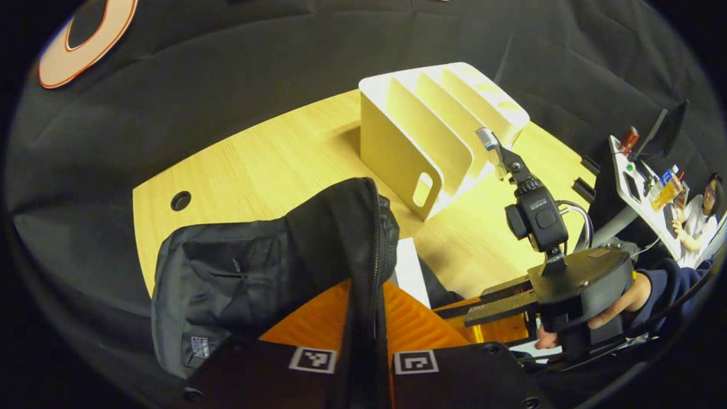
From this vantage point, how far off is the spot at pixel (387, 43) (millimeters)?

about 569 mm

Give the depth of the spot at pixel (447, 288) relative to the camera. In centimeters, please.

about 39.3 cm

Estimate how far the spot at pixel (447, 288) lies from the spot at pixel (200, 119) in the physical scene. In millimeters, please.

about 705 mm

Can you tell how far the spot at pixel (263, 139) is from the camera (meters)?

about 0.591 m

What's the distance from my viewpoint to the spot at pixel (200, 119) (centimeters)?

about 48.5 cm

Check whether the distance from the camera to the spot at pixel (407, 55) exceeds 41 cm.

yes

